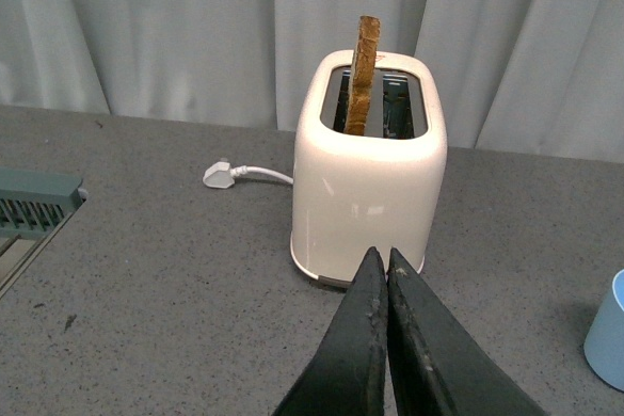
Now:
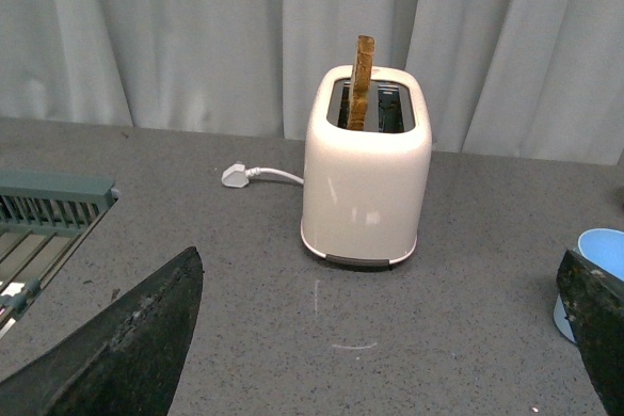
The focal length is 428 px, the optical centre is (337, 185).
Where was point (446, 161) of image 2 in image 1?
[458, 159]
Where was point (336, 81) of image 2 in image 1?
[334, 69]
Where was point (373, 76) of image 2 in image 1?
[378, 63]
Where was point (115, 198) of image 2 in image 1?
[83, 199]
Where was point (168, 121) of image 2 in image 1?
[148, 108]
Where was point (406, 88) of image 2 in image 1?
[417, 78]
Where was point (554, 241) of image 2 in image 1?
[581, 258]
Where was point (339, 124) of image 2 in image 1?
[336, 123]
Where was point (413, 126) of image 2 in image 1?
[424, 129]
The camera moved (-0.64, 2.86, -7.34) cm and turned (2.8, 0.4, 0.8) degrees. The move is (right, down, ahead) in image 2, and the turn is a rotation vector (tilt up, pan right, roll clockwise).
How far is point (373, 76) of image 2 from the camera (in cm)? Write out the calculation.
In image 1: (378, 63)
Lens distortion: small
Without the rotation = (378, 63) rotated by (-2.8, -0.4, -0.8) degrees = (373, 85)
Shift in y = 85 - 76 = 9 px, too small to triangulate
Estimated depth ~ 53.4 cm
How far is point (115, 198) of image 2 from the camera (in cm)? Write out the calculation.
In image 1: (83, 199)
Lens distortion: small
Without the rotation = (83, 199) rotated by (-2.8, -0.4, -0.8) degrees = (79, 224)
Shift in x = 79 - 115 = -36 px
Pixels from centre = 79 - 337 = -258 px
Depth = (focal length * move right - pixels from centre * move ahead) / shift = (428 * (-0.64) - (-258) * (-7.34)) / (-36) = (-273.92 - 1893.72) / (-36) = -2167.64 / (-36) = 60.2 cm
